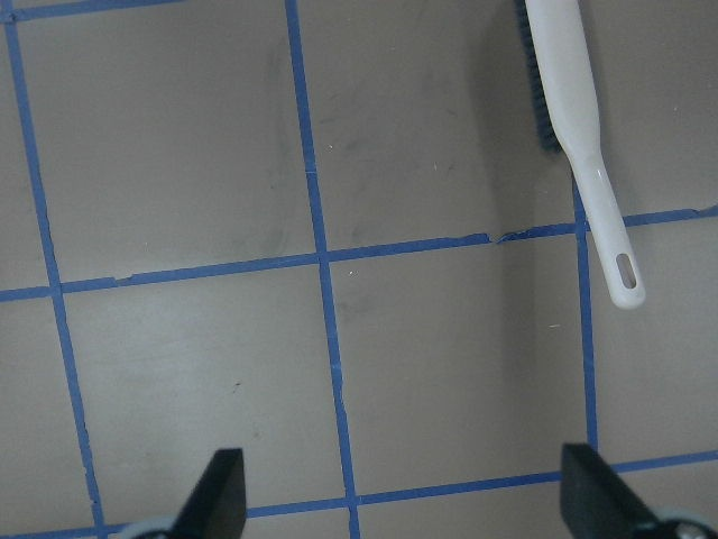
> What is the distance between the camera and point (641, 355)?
Its depth is about 49.5cm.
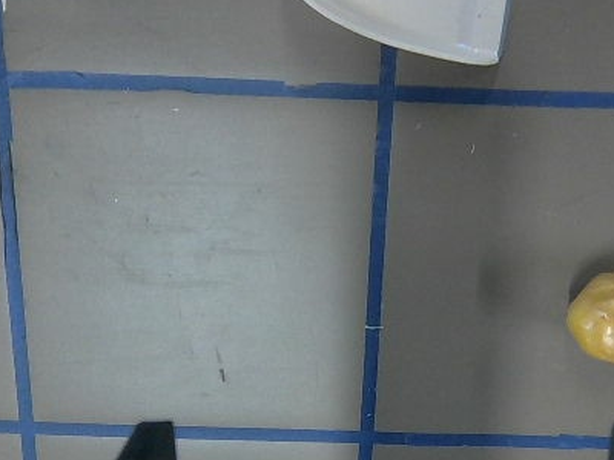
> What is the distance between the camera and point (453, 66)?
Its depth is about 44.9cm.
